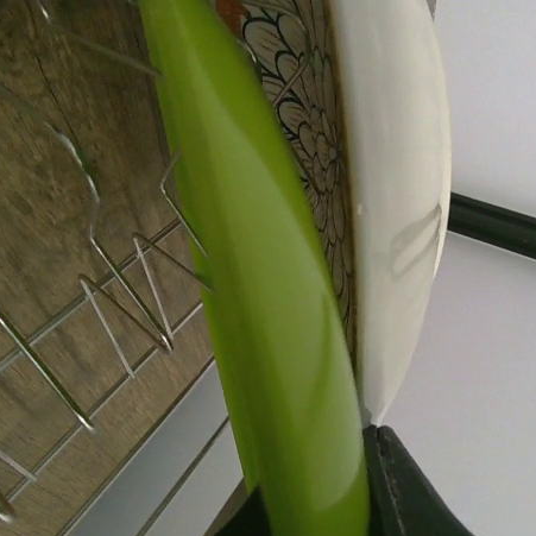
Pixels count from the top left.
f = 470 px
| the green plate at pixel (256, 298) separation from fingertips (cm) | 4.4 |
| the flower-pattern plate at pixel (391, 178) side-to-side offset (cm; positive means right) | +0.8 |
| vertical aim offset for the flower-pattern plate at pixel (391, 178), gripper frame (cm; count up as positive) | +5.4 |
